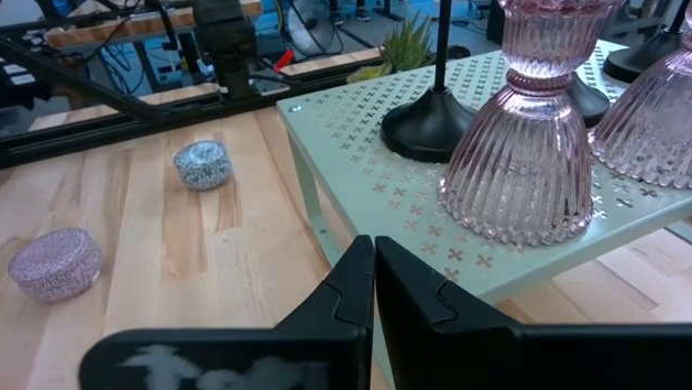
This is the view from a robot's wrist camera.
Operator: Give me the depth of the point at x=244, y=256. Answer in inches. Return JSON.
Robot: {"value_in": 13.6}
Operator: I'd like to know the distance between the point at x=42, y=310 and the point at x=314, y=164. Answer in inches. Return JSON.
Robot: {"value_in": 11.5}
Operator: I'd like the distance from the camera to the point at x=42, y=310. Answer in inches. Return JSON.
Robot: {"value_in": 12.3}
